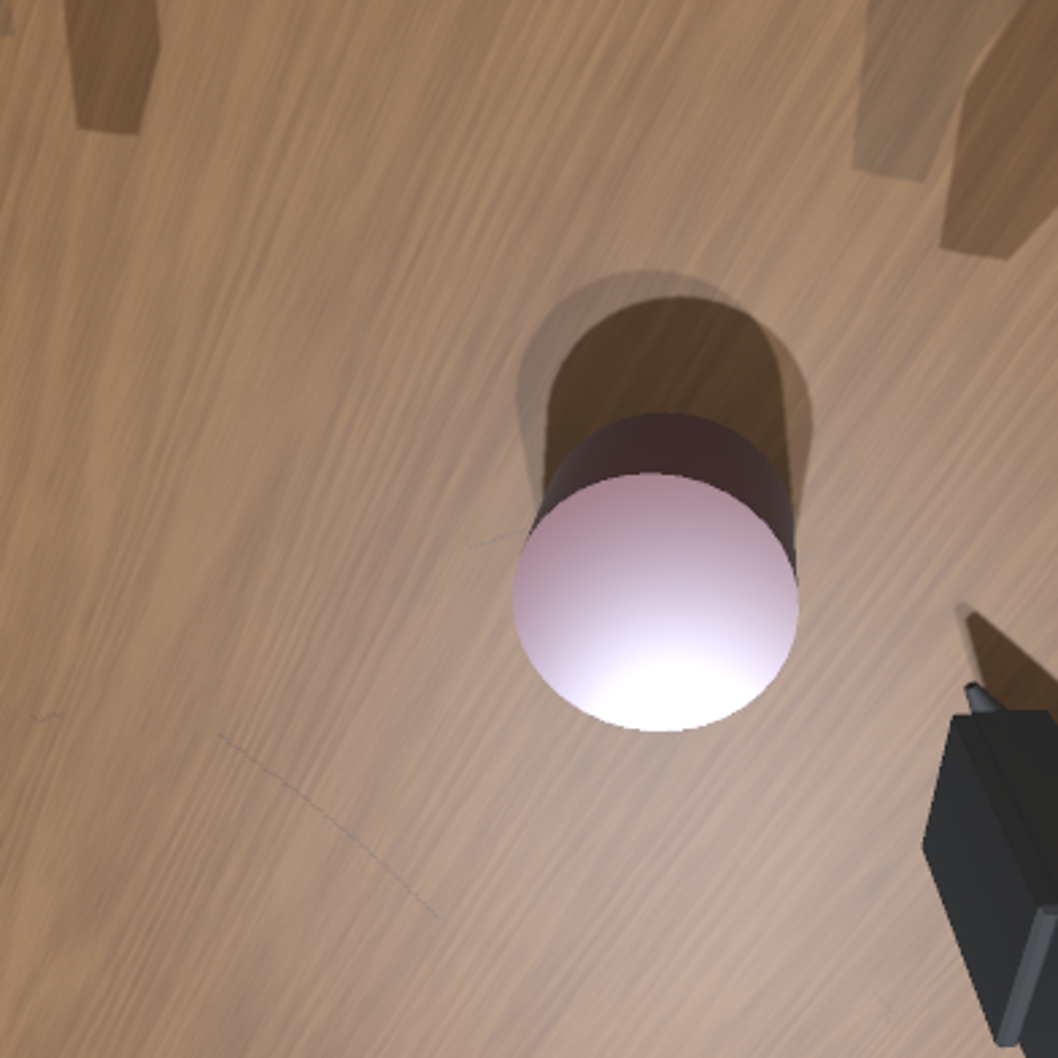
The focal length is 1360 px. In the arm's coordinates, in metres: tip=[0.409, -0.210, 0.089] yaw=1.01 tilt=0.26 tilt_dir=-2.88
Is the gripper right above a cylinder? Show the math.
Cylinder: at (659, 573)
Where the gripper would land: (512, 492)
Offset right in the picture ≈ 0.022 m
Offset up in the picture ≈ -0.001 m
Picture right, in the arm's axes = (cos(yaw), sin(yaw)) = (cos(1.01), sin(1.01)) = (0.532, 0.847)
Picture up, in the arm's axes = (-sin(yaw), cos(yaw)) = (-0.847, 0.532)
Move = offset right · picture right + offset up · picture up = 0.022 · (0.532, 0.847) + (-0.001) · (-0.847, 0.532) = (0.013, 0.018) m
Target = tip + move = (0.409, -0.210) + (0.013, 0.018) = (0.422, -0.192) m
Distance to move = √(0.013² + 0.018²) = 0.022 m
Lined up (within 0.02 m)? 0.022 ≥ 0.02, so no
